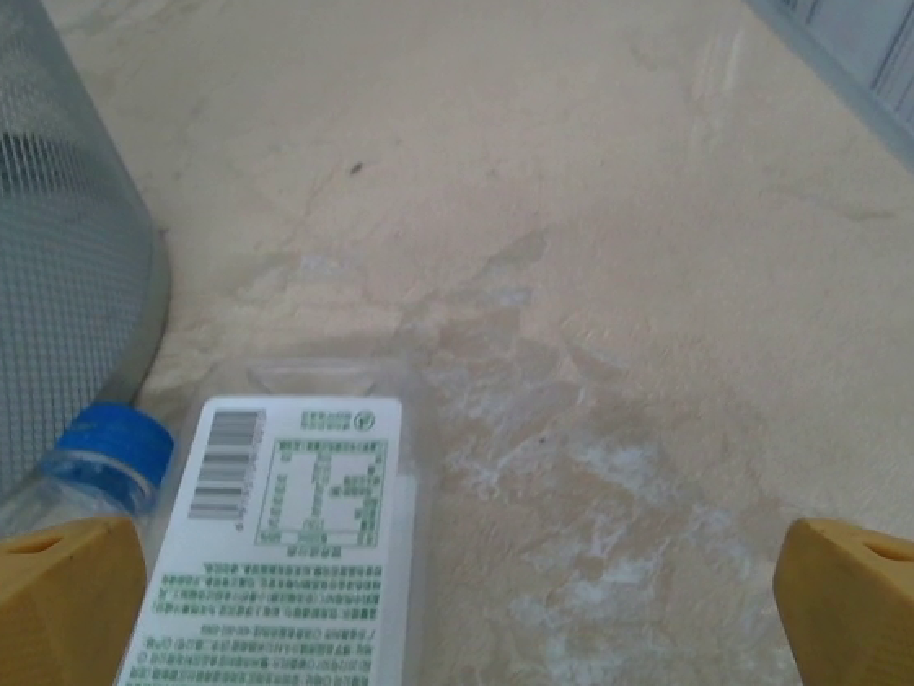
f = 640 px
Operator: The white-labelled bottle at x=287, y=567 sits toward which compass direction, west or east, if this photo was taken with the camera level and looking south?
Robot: east
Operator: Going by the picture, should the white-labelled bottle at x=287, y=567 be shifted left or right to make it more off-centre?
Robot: left
